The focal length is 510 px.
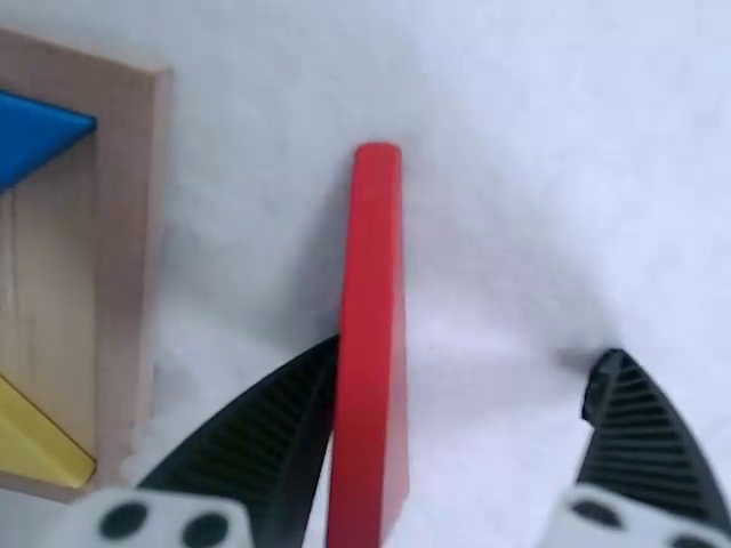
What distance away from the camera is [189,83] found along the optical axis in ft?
0.297

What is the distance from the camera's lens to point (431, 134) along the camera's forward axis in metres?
0.092

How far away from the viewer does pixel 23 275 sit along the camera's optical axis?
11.1 cm

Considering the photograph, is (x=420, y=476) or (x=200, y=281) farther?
(x=420, y=476)

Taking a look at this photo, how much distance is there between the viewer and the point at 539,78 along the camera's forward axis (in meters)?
0.086

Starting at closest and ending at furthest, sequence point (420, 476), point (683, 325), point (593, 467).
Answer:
point (593, 467), point (683, 325), point (420, 476)

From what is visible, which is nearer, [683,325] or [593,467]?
[593,467]

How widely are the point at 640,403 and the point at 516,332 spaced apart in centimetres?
2.6

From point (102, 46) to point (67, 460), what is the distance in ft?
0.334

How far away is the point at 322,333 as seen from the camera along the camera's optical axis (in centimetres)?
11.5

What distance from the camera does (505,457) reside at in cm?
12.7

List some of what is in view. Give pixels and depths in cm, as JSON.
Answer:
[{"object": "square wooden tray", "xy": [127, 227], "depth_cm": 9.9}]

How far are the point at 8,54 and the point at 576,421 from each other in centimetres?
13.4

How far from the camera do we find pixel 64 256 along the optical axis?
0.352 feet

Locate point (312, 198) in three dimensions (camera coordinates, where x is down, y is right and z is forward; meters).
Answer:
(-0.015, -0.013, 0.099)

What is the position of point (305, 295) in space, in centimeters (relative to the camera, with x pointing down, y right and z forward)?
(0.4, -1.5, 11.0)

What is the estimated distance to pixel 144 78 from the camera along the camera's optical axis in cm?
8.7

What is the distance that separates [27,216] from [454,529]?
0.128 meters
